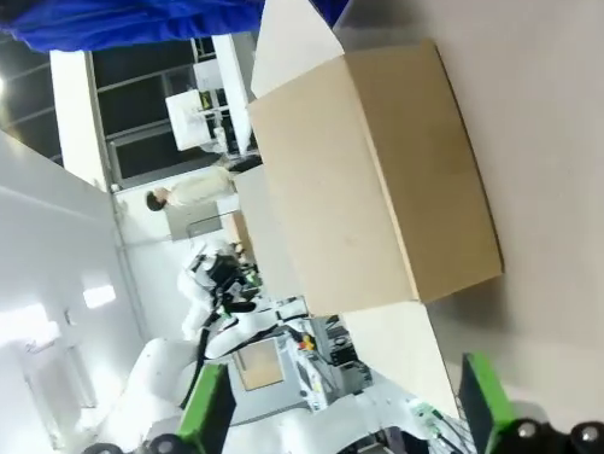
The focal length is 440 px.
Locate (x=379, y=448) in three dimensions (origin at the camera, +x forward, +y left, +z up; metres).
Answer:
(3.995, -0.768, -2.254)

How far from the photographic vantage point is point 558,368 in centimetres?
34.4

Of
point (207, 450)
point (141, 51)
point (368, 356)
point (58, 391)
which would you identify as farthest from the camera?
point (141, 51)

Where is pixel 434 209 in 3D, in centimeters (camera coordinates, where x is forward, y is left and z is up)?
(38.9, -12.2, 1.7)

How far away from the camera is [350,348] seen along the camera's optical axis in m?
2.312

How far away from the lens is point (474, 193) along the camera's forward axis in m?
0.401

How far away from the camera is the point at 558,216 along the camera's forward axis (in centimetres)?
31.1

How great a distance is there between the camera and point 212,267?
99.9cm

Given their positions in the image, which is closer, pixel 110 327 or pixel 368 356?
pixel 368 356

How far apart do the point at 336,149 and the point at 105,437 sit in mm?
3623

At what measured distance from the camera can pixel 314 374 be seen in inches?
94.18

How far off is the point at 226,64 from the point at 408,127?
1.737 meters

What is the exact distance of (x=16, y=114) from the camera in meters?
4.351

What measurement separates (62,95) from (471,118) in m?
5.558

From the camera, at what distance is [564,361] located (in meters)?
0.335

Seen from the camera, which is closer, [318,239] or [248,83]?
[318,239]

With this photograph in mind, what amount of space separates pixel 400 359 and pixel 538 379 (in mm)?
167

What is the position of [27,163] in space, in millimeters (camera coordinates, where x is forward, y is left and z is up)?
(3195, 2359, 559)

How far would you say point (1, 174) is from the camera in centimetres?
273.3

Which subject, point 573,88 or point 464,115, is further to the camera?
point 464,115

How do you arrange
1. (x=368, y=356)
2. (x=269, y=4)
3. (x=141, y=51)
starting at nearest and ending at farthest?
1. (x=269, y=4)
2. (x=368, y=356)
3. (x=141, y=51)

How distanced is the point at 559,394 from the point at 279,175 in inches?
15.58

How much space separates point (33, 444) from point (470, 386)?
114.90 inches
